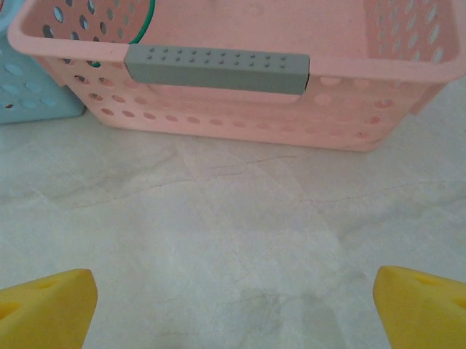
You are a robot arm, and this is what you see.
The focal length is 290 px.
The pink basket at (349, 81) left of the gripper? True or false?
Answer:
false
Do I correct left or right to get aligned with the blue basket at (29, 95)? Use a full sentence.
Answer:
Aligning the TCP with the blue basket at (29, 95) requires a shift to the left.
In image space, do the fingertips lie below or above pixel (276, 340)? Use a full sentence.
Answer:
In the picture, the fingertips are above pixel (276, 340).
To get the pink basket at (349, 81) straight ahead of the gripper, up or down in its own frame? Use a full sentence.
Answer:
To aim directly at the pink basket at (349, 81), the end effector must shift, in its own frame, up.
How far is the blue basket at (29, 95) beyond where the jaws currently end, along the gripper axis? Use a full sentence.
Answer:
The fingertips would come level with the blue basket at (29, 95) after a forward move of 0.12 metres.
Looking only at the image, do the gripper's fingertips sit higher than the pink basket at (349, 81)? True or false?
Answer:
False.
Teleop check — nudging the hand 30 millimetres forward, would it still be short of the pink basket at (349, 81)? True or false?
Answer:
true
